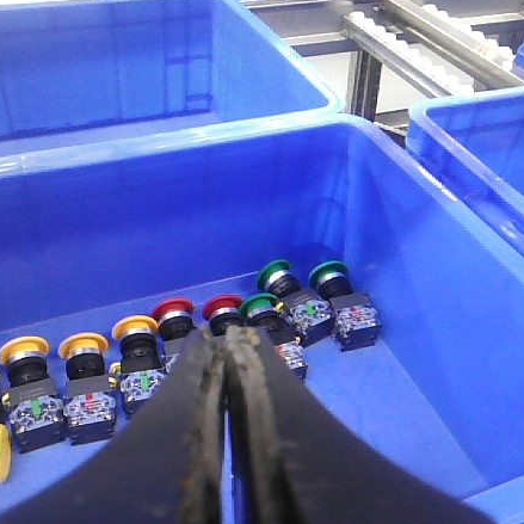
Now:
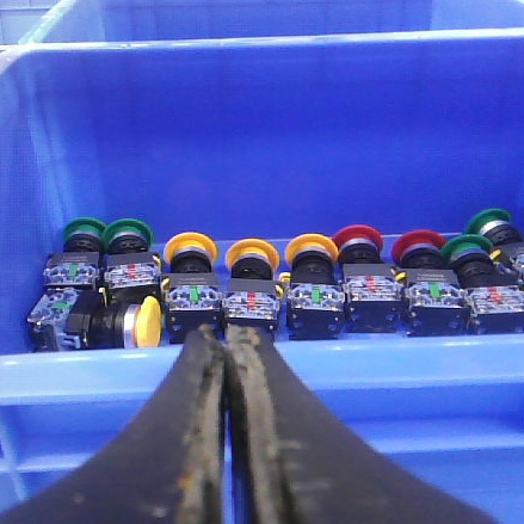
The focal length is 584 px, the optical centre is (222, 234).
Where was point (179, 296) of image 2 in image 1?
[23, 413]
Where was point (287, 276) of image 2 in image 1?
[117, 365]
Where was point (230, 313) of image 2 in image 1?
[73, 421]
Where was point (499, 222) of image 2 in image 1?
[282, 272]
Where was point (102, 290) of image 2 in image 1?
out of view
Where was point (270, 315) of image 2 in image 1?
[108, 415]
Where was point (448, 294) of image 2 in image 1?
hidden
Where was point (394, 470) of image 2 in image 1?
on the gripper
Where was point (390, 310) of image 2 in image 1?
hidden
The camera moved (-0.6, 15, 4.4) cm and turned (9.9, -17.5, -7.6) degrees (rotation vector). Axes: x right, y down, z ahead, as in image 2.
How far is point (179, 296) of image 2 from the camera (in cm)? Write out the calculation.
In image 1: (23, 413)
Lens distortion: small
Without the rotation = (23, 413) rotated by (-9.9, 17.5, 7.6) degrees = (174, 499)
Parallax in y = 499 - 296 = 203 px
Pixels from centre = 499 - 234 = 265 px
Depth = (focal length × move down - pixels from centre × move ahead) / parallax = (584 × 15 - 265 × 4.4) / 203 = (8760 - 1166) / 203 = 7594 / 203 = 37.4 cm
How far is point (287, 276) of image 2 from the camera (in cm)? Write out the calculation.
In image 1: (117, 365)
Lens distortion: small
Without the rotation = (117, 365) rotated by (-9.9, 17.5, 7.6) degrees = (272, 470)
Parallax in y = 470 - 276 = 194 px
Pixels from centre = 470 - 234 = 236 px
Depth = (focal length × move down - pixels from centre × move ahead) / parallax = (584 × 15 - 236 × 4.4) / 194 = (8760 - 1038.4) / 194 = 7721.6 / 194 = 39.8 cm
